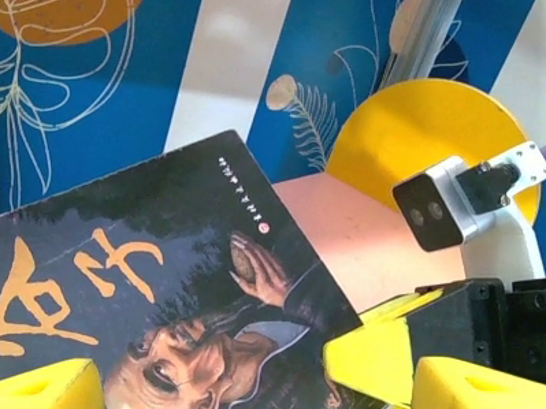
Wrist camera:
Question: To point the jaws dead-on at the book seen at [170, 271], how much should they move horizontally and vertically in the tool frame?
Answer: It's 3.5 centimeters left and 5.6 centimeters down in the gripper's frame.

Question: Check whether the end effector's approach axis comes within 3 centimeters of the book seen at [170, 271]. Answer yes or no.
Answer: No

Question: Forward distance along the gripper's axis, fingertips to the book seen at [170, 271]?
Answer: About 11.6 centimeters, forward only.

